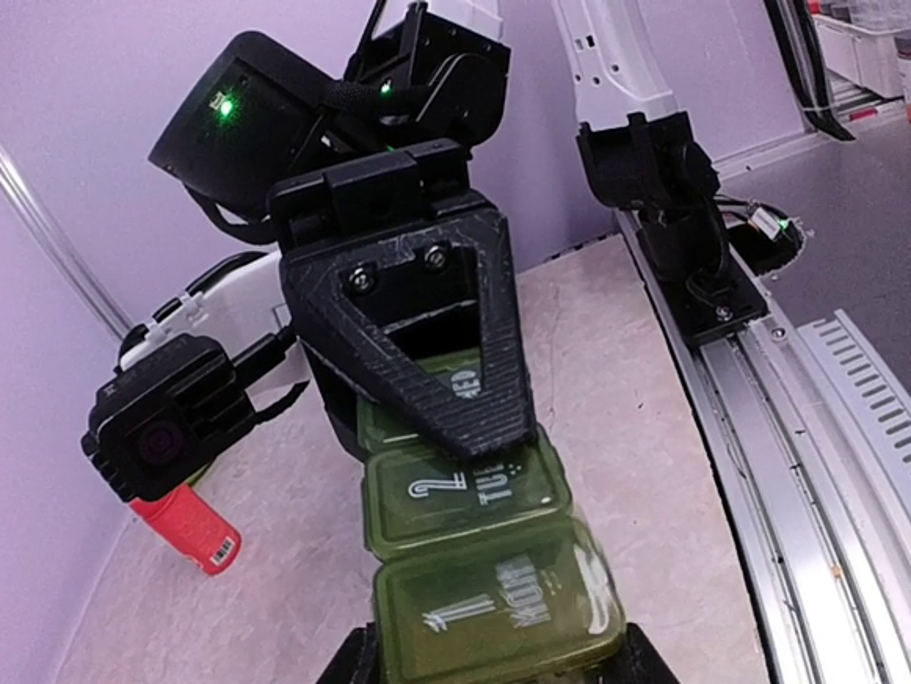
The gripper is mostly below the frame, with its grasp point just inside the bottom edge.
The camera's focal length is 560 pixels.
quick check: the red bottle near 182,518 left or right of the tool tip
Left!
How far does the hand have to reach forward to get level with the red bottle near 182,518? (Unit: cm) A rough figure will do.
Approximately 26 cm.
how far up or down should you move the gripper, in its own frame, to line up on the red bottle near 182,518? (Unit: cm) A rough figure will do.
Down by 21 cm.
